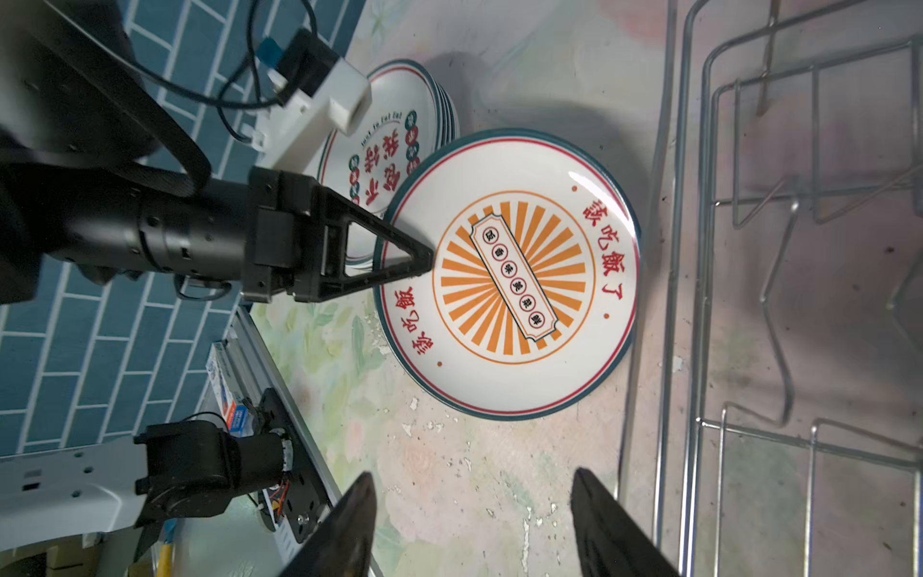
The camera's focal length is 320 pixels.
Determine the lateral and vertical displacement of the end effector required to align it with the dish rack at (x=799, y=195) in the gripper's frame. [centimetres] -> 18.3 centimeters to the right, 5.7 centimeters up
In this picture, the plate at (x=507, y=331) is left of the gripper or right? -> Right
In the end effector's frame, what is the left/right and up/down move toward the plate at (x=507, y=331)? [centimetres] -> 2.8 centimeters to the right, 2.7 centimeters down
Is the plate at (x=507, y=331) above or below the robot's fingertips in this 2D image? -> Above
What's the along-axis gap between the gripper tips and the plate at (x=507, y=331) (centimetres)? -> 12.5 centimeters
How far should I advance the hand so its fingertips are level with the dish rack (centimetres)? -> 12.0 centimeters
